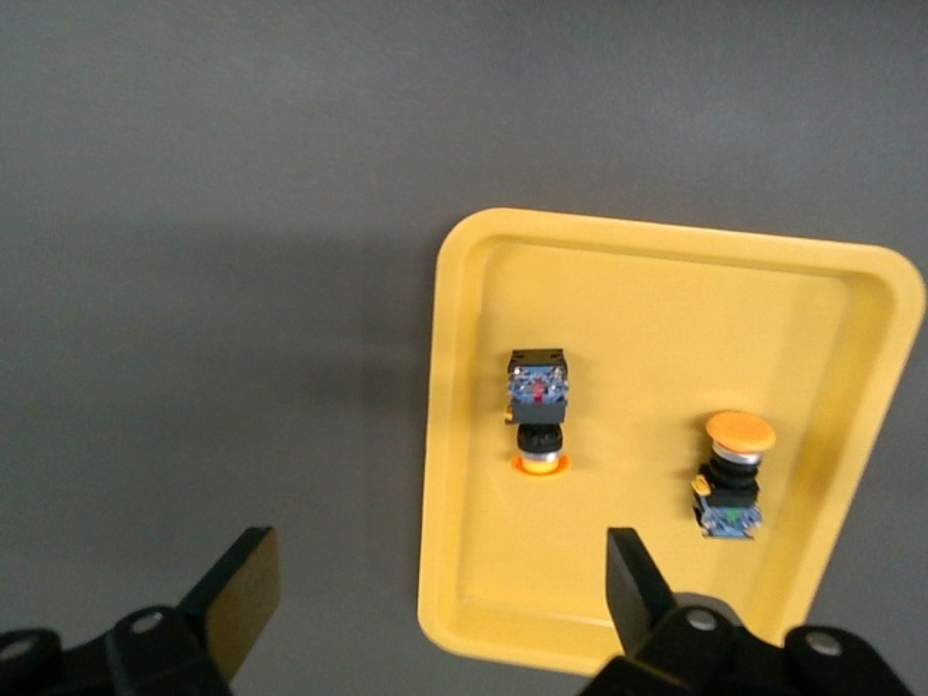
Width across the yellow-orange cap seen at x=740, y=431, please. I need it in cm. 3.8
Depth of the yellow-orange cap seen at x=740, y=431 from the viewer in cm? 33.9
